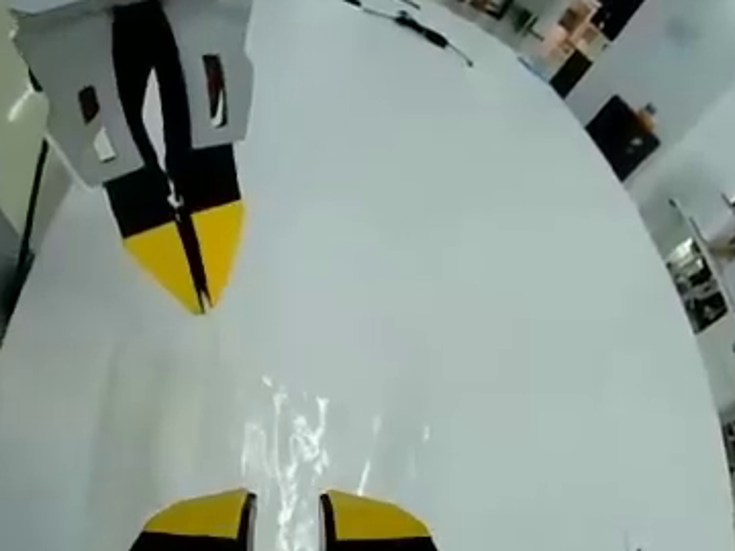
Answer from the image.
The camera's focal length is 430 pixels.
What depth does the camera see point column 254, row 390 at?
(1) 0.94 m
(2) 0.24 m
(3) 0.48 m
2
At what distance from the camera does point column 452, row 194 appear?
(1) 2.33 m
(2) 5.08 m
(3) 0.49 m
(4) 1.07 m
3
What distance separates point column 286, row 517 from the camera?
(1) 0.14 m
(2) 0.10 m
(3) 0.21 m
3
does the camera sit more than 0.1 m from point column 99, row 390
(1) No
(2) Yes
2
